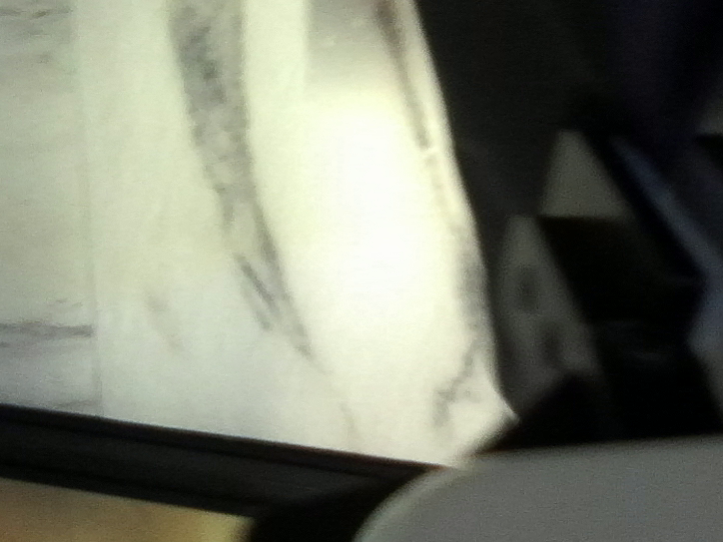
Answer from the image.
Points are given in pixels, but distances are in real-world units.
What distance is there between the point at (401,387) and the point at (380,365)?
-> 10 millimeters.
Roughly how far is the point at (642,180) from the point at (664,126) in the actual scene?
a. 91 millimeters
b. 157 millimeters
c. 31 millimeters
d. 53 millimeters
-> c
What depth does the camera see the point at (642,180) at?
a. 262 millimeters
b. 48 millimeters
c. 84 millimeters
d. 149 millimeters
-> d
